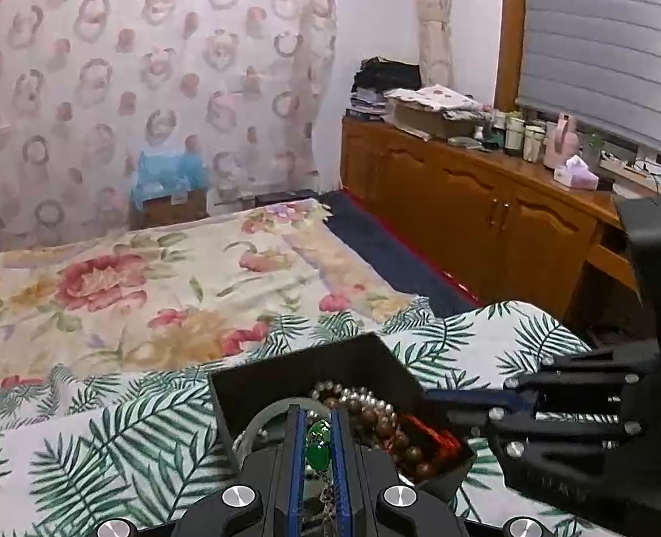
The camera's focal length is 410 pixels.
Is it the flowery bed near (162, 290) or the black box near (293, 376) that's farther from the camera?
The flowery bed
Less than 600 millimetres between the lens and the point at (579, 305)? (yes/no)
No
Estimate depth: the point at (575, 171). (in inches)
47.8 inches
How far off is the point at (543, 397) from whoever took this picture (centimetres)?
17.5 centimetres
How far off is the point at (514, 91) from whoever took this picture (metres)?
1.722 metres
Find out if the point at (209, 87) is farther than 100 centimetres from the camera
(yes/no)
Yes
